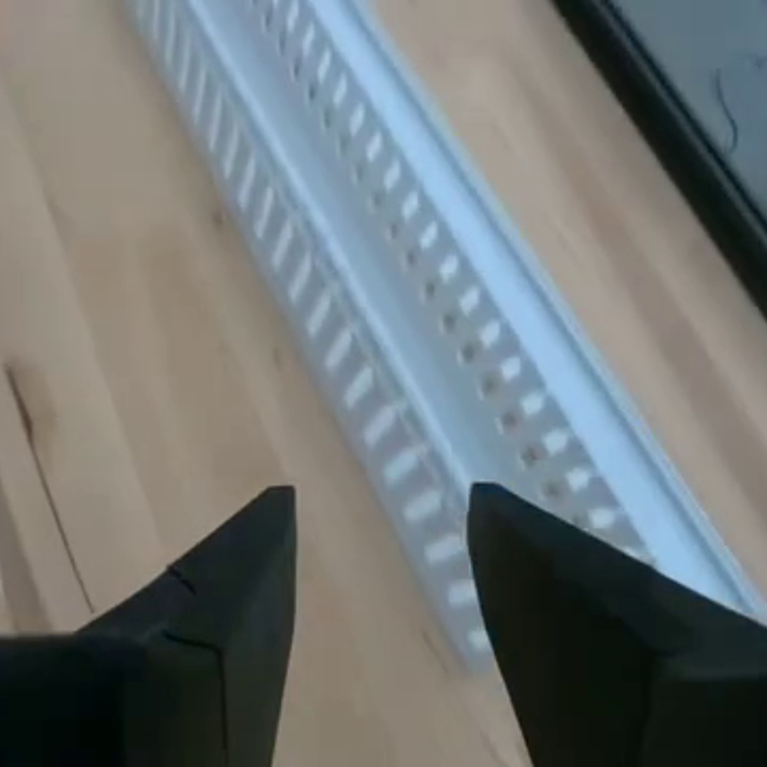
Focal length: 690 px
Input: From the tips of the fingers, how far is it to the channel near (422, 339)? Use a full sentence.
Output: The channel near (422, 339) is located 16.2 cm from the end effector's fingertips.
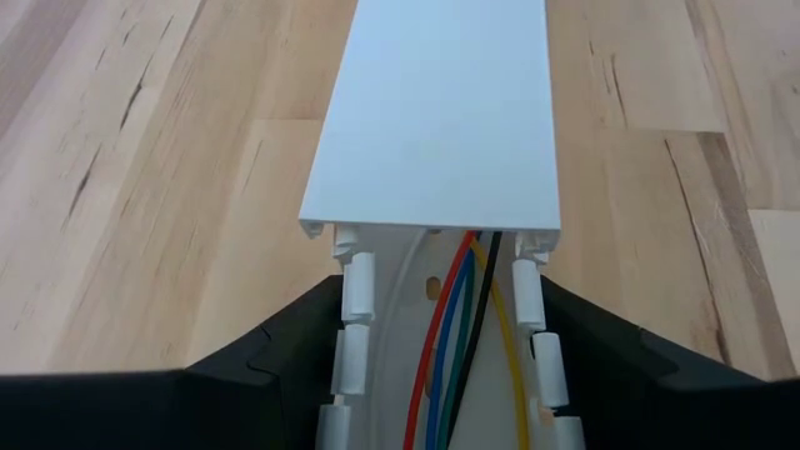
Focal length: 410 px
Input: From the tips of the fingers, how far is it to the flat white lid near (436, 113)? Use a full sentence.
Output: The flat white lid near (436, 113) is located 4.9 cm from the end effector's fingertips.
